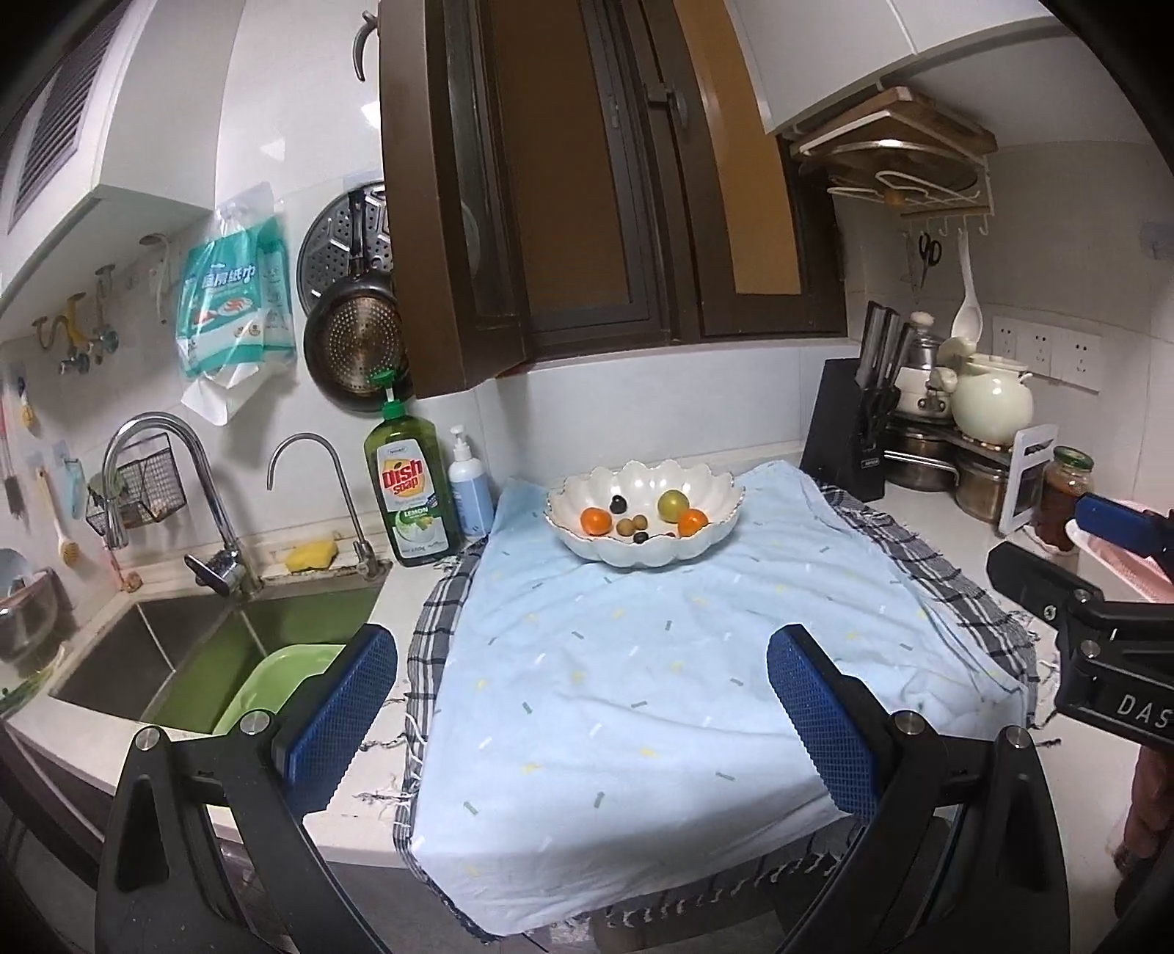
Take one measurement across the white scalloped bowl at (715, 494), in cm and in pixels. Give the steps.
Real size: about 27.0 cm
Edge pixels: (547, 519), (739, 509)
Size in the image = sqrt((739 - 547)^2 + (519 - 509)^2) = 192 px
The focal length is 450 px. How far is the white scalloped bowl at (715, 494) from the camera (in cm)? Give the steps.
Distance = focal length * real size / size in the image = 450 * 27.0 / 192 = 63.3 cm
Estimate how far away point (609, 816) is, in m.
0.263
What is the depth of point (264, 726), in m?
0.063
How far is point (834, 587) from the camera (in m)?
0.463
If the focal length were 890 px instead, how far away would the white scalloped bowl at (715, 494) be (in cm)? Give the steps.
Distance = focal length * real size / size in the image = 890 * 27.0 / 192 = 125.2 cm
